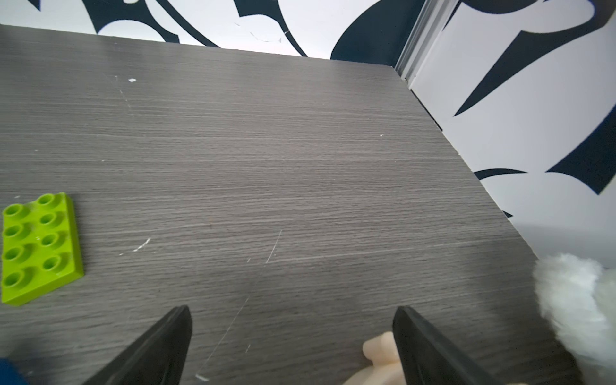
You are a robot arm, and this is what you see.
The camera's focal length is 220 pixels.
the spot at (532, 174) to the spot at (205, 186) dist (mm) = 377
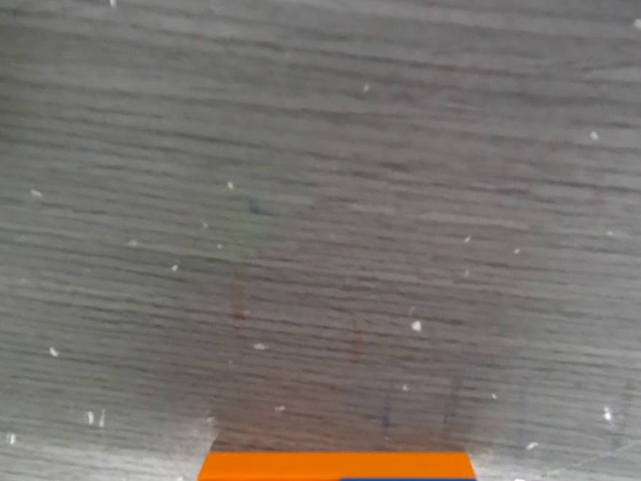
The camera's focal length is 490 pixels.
the spot at (127, 143) to the spot at (308, 213) dist (mm) = 39
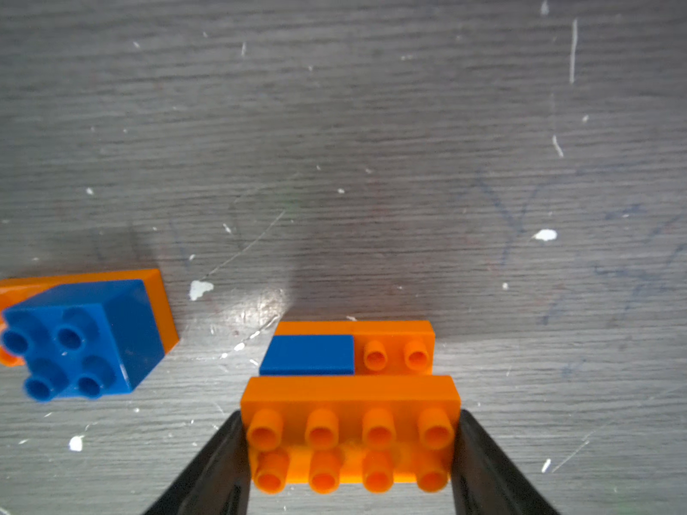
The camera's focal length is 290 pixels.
the spot at (531, 83) to the spot at (588, 286) dist (mm) = 73
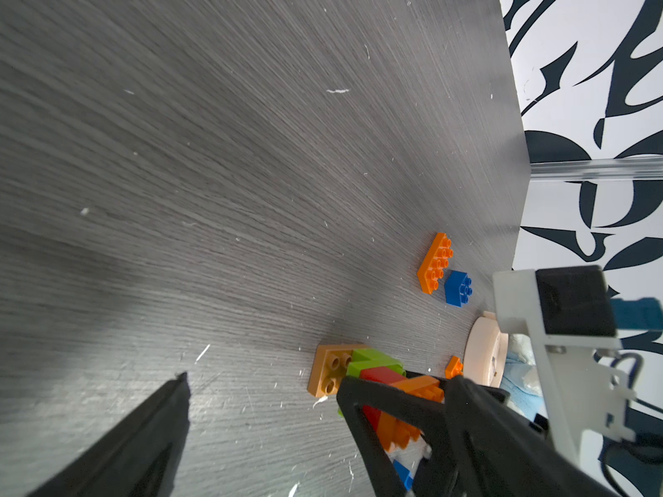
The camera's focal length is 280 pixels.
the spot at (595, 130) to the spot at (42, 158) dist (mm) = 909
